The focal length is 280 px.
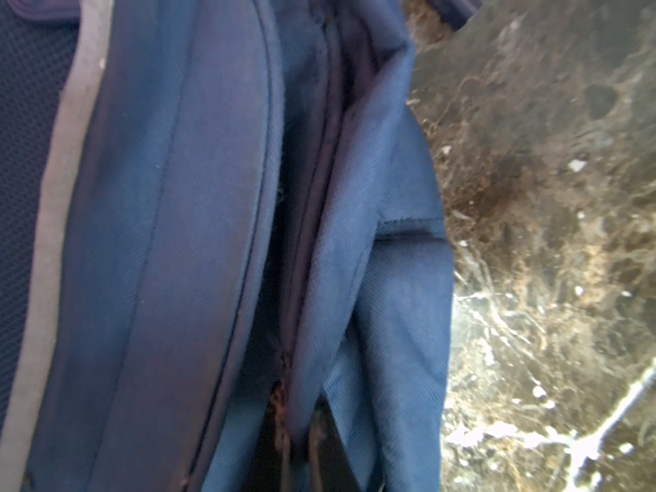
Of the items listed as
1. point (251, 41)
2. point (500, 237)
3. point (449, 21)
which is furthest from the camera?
point (500, 237)

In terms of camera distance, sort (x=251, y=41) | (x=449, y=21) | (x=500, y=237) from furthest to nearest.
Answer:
(x=500, y=237)
(x=449, y=21)
(x=251, y=41)

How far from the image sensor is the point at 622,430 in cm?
18.1

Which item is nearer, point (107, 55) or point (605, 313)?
point (107, 55)

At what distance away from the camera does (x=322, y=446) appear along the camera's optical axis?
6.9cm

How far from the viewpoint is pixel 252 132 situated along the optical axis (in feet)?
0.245

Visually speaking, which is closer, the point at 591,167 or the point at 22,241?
the point at 22,241

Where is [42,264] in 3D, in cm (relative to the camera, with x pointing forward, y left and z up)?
(8.4, 9.7, -0.6)

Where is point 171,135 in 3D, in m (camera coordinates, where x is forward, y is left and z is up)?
(0.080, 0.048, 0.032)

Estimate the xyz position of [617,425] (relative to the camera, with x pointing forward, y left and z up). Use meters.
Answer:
(0.180, -0.164, -0.096)

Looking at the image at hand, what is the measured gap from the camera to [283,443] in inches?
2.73

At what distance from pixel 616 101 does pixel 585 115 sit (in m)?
0.017

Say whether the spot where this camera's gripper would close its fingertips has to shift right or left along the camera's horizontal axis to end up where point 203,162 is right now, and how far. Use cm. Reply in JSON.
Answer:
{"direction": "left", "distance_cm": 2.7}

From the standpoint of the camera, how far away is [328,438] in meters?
0.072

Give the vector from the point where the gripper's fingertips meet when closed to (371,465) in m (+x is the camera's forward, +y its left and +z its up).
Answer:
(0.007, -0.025, -0.025)

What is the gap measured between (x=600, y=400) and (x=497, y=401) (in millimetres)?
60

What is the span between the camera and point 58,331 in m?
0.089

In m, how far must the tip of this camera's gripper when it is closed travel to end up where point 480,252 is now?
0.114

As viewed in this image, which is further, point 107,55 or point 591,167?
point 591,167

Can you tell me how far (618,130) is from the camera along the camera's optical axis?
0.504 feet

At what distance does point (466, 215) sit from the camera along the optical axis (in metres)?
0.148

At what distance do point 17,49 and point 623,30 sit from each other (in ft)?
0.833

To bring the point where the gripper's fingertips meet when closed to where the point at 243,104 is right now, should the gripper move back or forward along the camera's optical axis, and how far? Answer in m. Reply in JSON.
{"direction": "back", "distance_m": 0.022}

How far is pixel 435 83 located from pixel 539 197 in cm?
7.6

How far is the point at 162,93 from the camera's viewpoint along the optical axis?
0.254 ft

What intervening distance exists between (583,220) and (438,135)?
0.291 ft

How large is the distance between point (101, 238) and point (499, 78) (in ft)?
0.597
